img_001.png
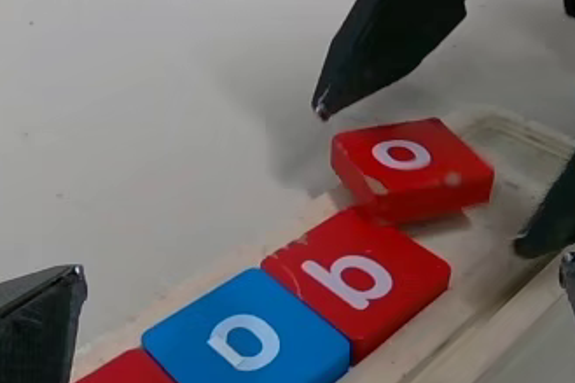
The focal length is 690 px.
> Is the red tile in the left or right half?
right
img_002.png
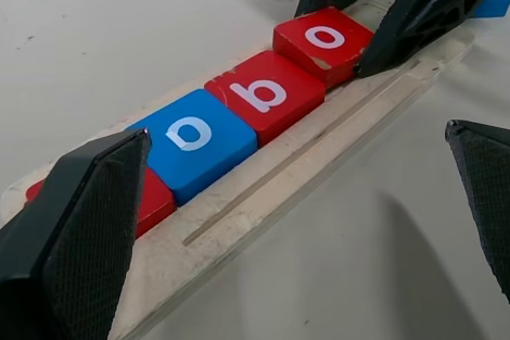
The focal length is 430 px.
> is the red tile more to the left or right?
left
